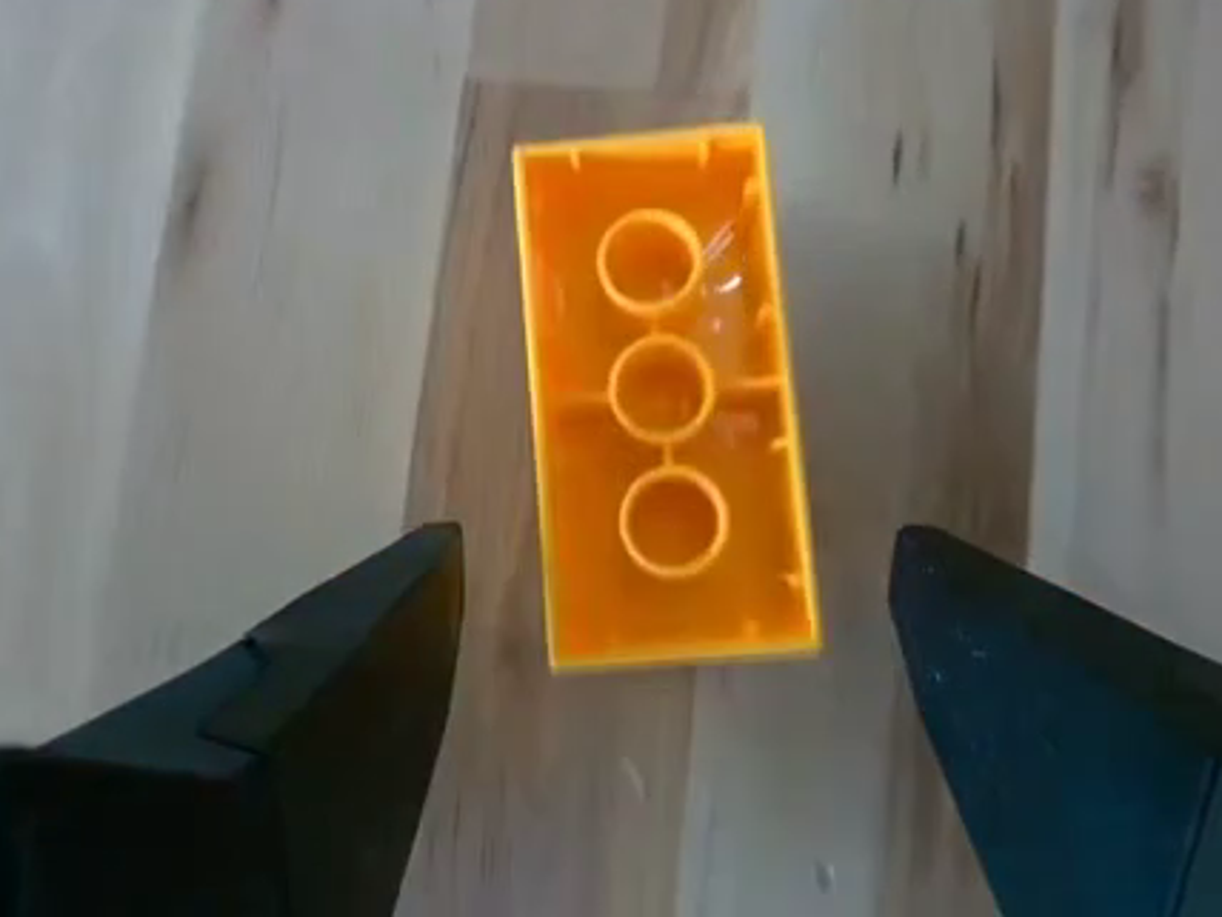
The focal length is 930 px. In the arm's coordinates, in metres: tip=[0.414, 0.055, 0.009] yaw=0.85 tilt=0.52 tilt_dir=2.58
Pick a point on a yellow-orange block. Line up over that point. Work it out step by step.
Yellow-orange block: pixel (663, 432)
Spot straight below the gripper: (697, 572)
Gap right in the image ≈ -0.004 m
Gap up in the image ≈ 0.017 m
Image right, in the arm's axes = (cos(yaw), sin(yaw)) = (cos(0.85), sin(0.85)) = (0.660, 0.751)
Image up, in the arm's axes = (-sin(yaw), cos(yaw)) = (-0.751, 0.660)
Move = gap right · image right + gap up · image up = -0.004 · (0.660, 0.751) + 0.017 · (-0.751, 0.660) = (-0.015, 0.008) m
New position = tip + move = (0.414, 0.055) + (-0.015, 0.008) = (0.399, 0.063) m
Distance to move = √((-0.015)² + 0.008²) = 0.017 m
Already lined up (within 0.02 m)? 0.017 < 0.02, so yes
